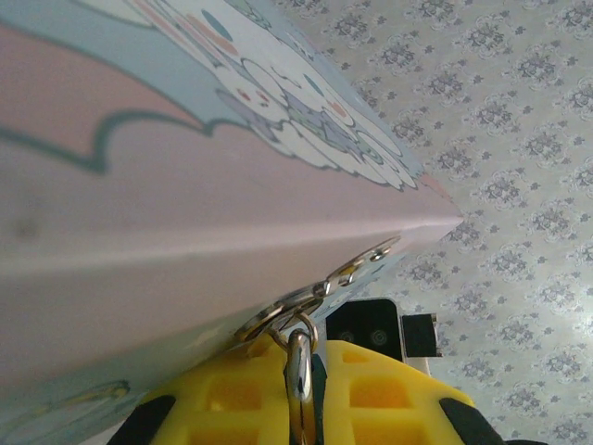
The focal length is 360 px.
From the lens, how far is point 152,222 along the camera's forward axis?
3.7cm

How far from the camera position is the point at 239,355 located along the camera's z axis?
0.080 m

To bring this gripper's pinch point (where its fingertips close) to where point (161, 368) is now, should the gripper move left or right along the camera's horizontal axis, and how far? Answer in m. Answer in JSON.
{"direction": "left", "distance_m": 0.026}

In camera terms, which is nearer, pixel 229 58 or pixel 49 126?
pixel 49 126

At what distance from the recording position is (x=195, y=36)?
0.238ft

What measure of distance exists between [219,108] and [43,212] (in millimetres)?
35

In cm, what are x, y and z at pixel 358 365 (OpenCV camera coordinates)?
(1.3, 3.0, 7.5)

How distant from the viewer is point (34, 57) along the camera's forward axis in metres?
0.039

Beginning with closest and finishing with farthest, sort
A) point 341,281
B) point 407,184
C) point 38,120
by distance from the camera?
point 38,120
point 341,281
point 407,184

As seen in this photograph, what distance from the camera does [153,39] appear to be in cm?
5.9

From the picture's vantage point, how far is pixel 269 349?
83mm

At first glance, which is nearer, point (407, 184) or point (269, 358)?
point (269, 358)

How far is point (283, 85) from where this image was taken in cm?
9.0

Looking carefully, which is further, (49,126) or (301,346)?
(301,346)

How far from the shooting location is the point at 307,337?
66 mm

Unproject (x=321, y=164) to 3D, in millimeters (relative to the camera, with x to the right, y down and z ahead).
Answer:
(5, -12, 74)

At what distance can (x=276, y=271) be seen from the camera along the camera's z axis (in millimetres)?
58

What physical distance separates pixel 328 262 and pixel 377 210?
0.017 m

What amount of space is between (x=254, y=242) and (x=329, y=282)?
0.131 ft

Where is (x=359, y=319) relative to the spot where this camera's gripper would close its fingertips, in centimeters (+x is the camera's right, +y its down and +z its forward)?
(2.9, 1.1, 7.8)

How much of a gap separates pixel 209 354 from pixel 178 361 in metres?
0.010

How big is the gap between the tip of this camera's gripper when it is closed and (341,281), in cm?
2.2

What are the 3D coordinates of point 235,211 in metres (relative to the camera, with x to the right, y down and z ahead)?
(-0.007, -0.001, 0.046)

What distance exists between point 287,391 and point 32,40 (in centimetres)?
6.2

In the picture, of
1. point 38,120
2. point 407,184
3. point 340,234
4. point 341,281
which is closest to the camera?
point 38,120

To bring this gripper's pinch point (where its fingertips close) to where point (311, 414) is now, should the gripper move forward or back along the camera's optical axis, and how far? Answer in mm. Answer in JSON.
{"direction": "back", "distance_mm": 31}

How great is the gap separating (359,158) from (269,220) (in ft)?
0.167
